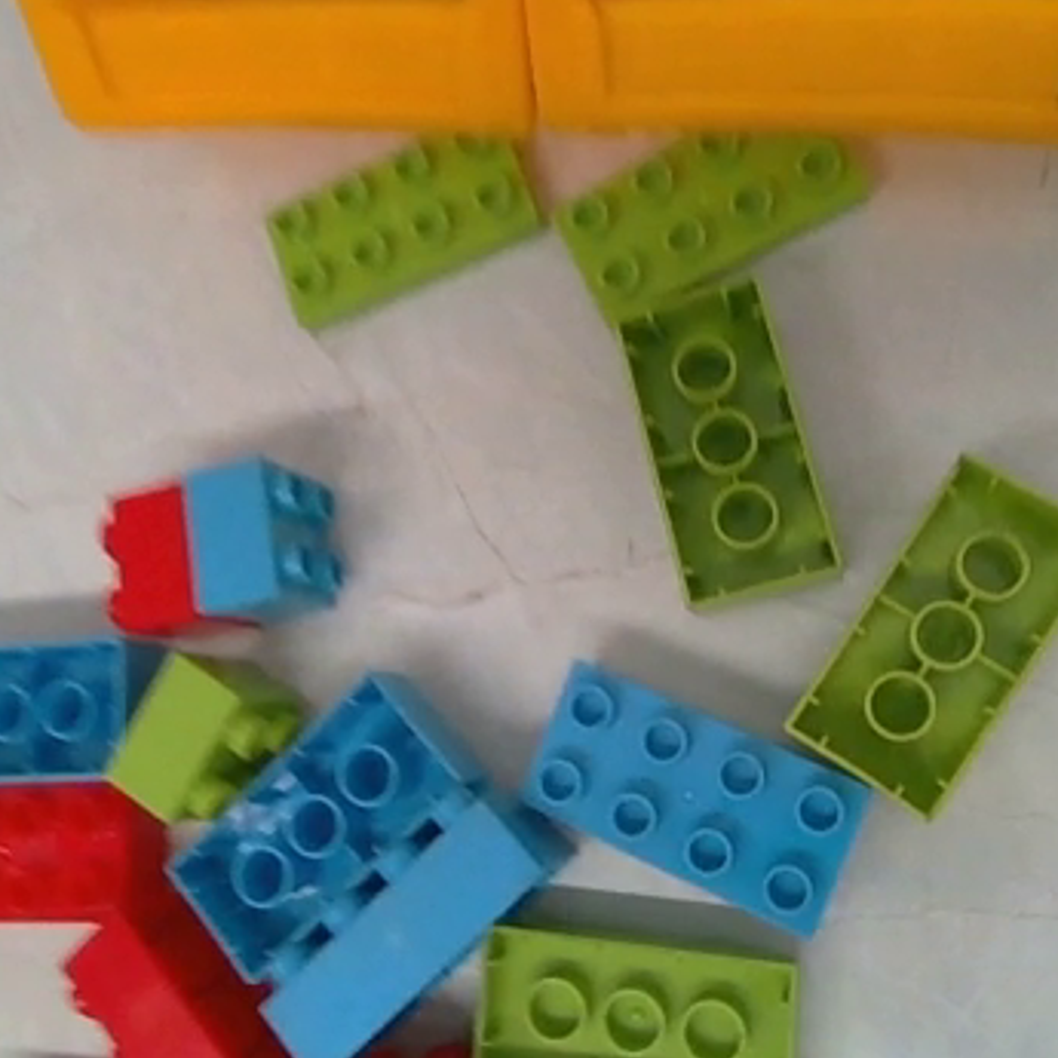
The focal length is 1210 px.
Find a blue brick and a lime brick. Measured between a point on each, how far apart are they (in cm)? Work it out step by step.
Blue brick: at (697, 792), depth ≈ 23.7 cm
Lime brick: at (636, 1022), depth ≈ 24.2 cm
Offset in the image plane ≈ 4.9 cm
Depth offset = 24.2 - 23.7 = 0.5 cm
Distance = √(offset in the image plane² + depth offset²) = √(4.9² + 0.5²) = 4.9 cm
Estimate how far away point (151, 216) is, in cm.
31.8
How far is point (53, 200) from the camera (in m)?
0.327
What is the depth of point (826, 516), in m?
0.235
